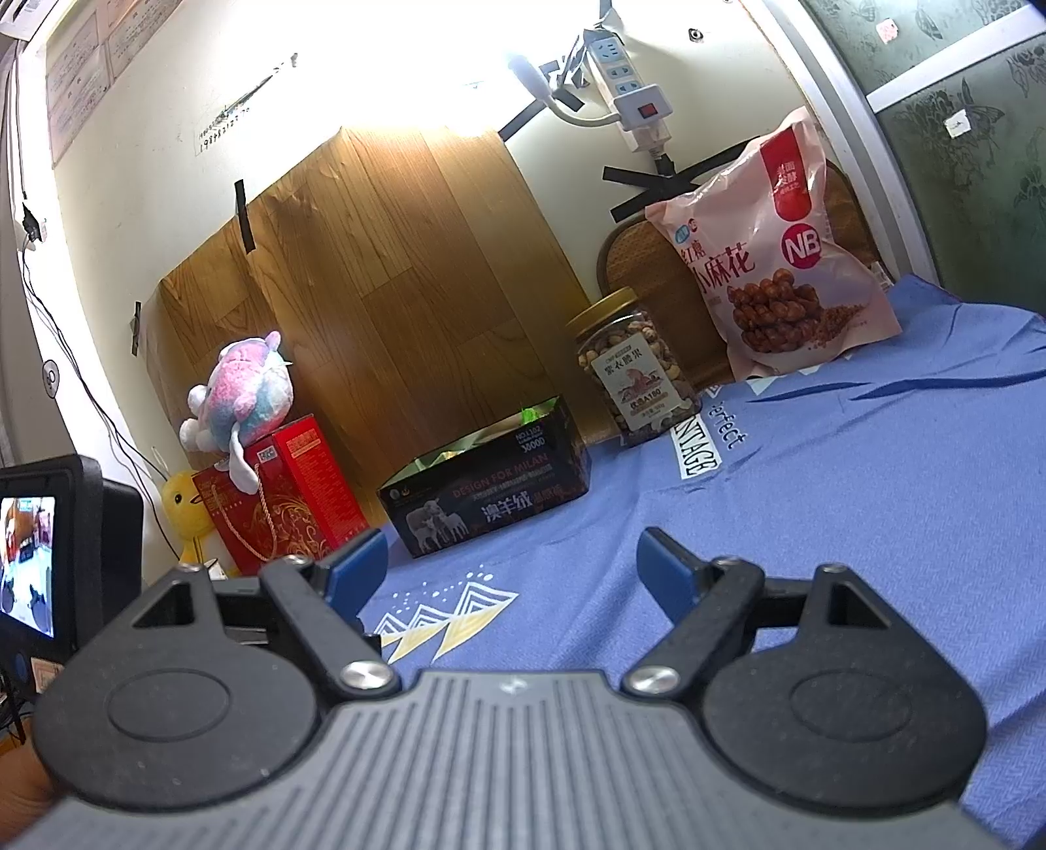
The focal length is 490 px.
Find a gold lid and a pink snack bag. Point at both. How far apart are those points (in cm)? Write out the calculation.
Gold lid: at (601, 311), depth ≈ 51.6 cm
Pink snack bag: at (786, 296), depth ≈ 41.4 cm
Offset across the image ≈ 17.3 cm
Depth offset = 51.6 − 41.4 = 10.2 cm
Distance = √(offset across the image² + depth offset²) = √(17.3² + 10.2²) = 20.1 cm
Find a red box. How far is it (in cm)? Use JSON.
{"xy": [303, 509], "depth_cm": 61.3}
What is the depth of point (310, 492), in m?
0.621
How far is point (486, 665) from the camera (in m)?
0.276
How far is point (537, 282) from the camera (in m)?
0.598
